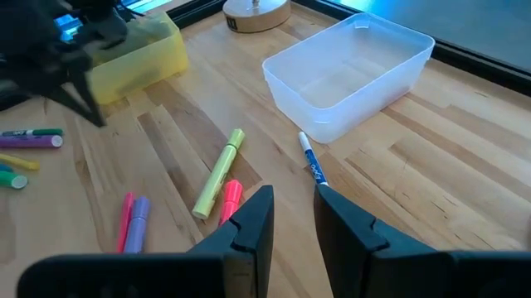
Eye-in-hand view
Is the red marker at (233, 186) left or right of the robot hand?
left
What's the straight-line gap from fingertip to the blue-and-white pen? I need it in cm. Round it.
about 19 cm
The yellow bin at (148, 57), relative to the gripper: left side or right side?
left
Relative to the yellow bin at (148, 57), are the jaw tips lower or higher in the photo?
lower
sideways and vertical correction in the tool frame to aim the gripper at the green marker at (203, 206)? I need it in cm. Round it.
left: 8 cm, down: 10 cm
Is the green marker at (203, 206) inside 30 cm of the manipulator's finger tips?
yes
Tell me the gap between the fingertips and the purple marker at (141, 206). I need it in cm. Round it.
about 25 cm
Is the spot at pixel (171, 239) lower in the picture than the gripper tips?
yes
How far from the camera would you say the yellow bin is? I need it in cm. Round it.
about 44 cm
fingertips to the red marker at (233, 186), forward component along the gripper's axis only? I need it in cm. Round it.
about 16 cm
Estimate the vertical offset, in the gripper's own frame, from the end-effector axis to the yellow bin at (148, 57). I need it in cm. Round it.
up: 4 cm
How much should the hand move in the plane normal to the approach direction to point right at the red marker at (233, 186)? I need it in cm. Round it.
left: 5 cm, down: 9 cm
